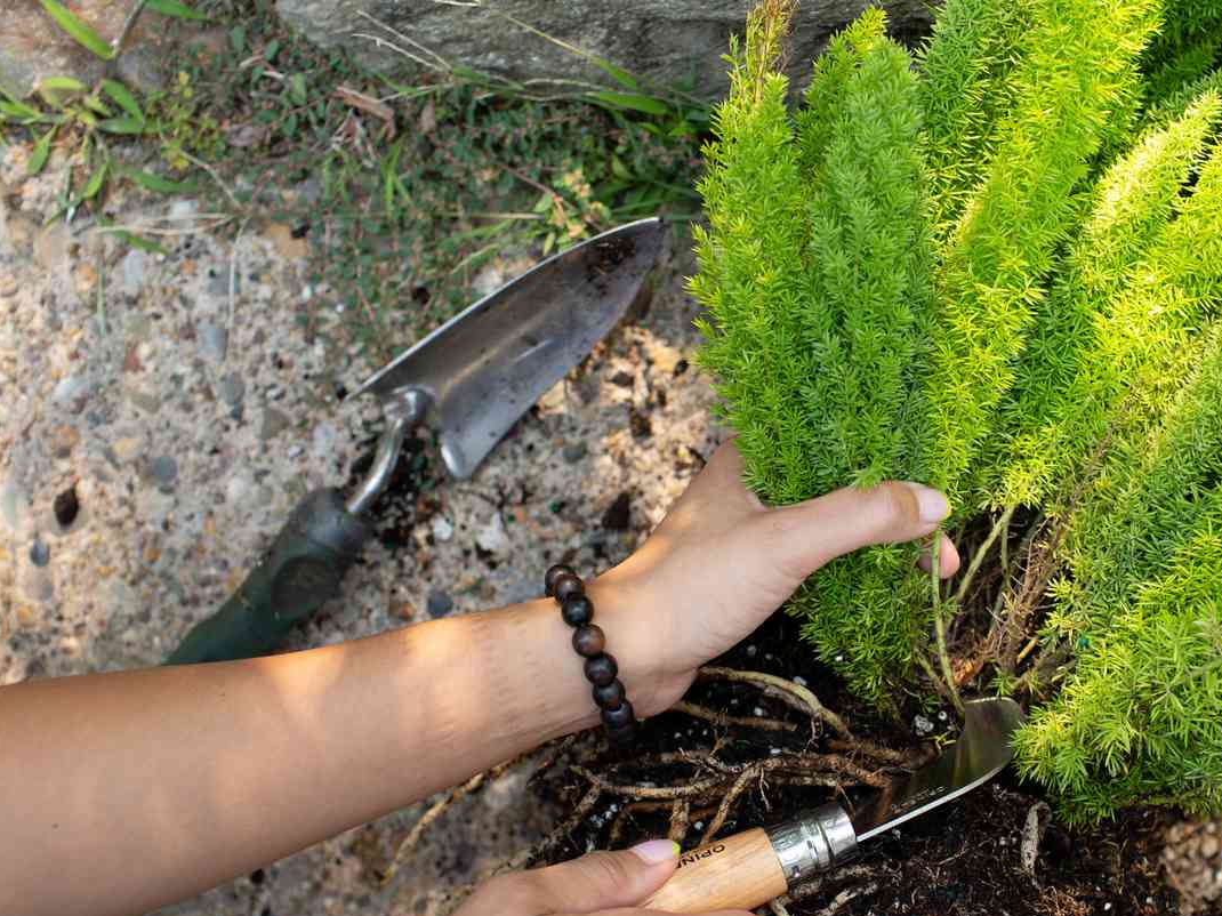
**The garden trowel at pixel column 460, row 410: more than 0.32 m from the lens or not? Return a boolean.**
True

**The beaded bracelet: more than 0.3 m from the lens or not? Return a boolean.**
True

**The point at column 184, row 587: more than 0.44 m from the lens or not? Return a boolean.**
True

